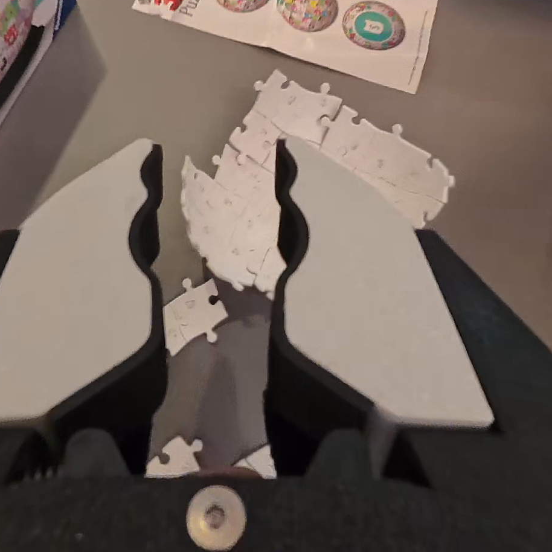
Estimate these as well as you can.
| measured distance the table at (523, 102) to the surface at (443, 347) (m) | 0.327 |
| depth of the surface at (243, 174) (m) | 0.278 |
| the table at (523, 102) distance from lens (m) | 0.338 |
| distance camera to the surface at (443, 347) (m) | 0.077 |
